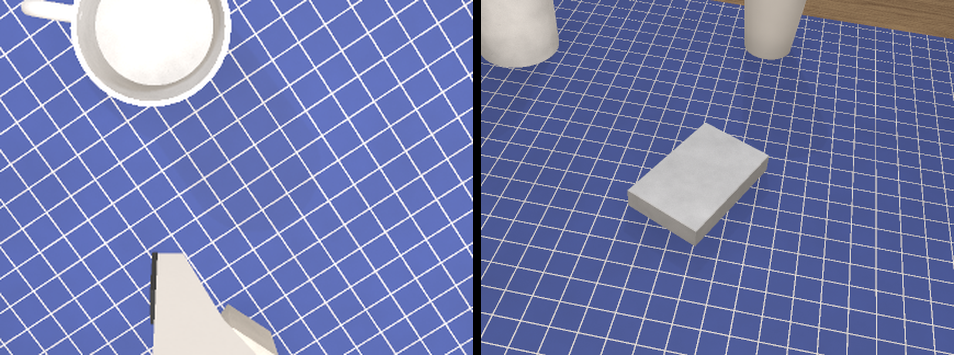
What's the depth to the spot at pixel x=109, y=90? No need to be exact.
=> about 335 mm
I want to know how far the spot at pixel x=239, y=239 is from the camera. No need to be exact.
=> about 466 mm
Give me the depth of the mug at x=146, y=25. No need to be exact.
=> about 416 mm
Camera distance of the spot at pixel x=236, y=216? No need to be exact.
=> about 461 mm
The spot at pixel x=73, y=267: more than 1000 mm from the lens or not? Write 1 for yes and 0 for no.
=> 0
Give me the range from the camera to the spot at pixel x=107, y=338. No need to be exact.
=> about 474 mm
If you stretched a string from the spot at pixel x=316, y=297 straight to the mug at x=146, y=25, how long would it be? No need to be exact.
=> about 239 mm
